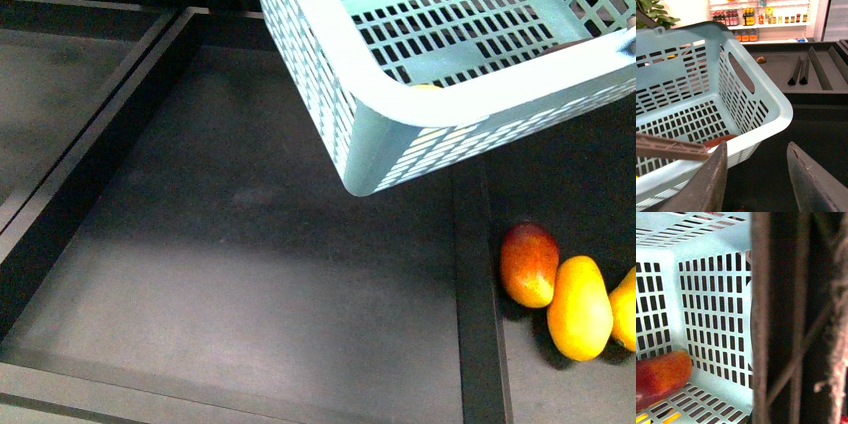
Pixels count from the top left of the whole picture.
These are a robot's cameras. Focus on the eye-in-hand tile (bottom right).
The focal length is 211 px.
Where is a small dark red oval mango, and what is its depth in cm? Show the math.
Pixel: (649, 381)
Edge pixels: (639, 360), (660, 400)
Span in the image = sqrt((660 - 639)**2 + (400 - 360)**2) = 45 px
Actual span ~ 5.9 cm
Distance from the camera = focal length * actual span / span in the image = 211 * 5.9 / 45 = 27.7 cm
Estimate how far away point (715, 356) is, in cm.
30.8
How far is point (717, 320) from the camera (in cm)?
28.8
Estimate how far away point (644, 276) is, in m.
0.28
